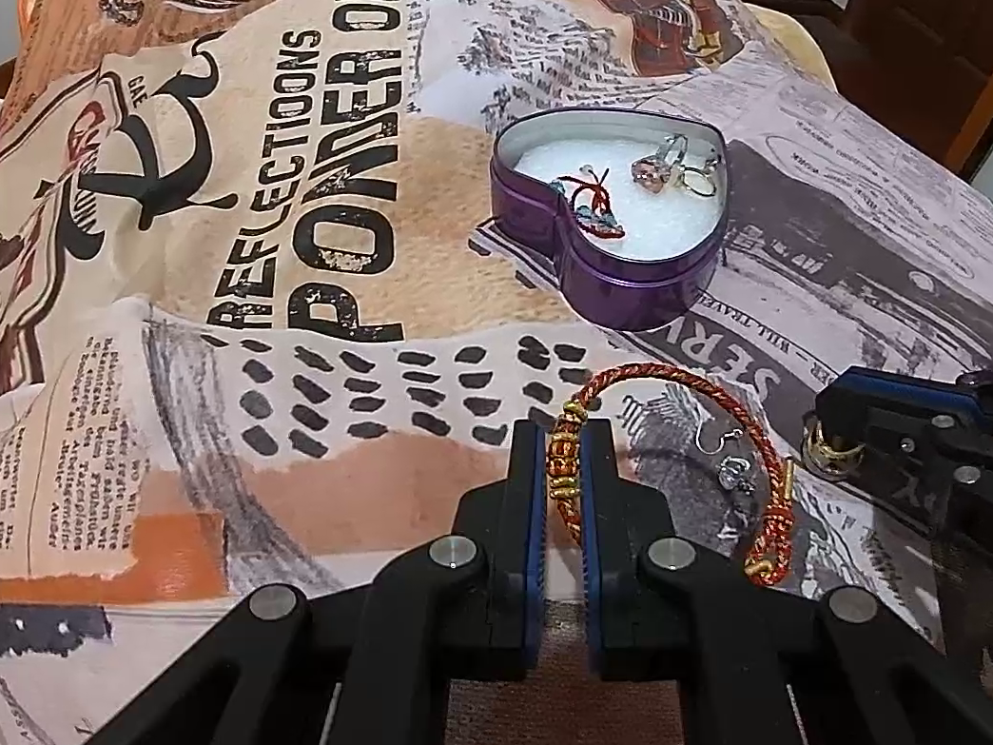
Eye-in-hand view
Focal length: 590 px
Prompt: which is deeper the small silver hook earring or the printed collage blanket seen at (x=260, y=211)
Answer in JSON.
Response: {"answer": "printed collage blanket"}

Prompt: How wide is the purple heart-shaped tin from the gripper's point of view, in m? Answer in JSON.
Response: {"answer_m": 0.092}

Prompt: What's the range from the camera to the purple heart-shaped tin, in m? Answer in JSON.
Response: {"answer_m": 0.207}

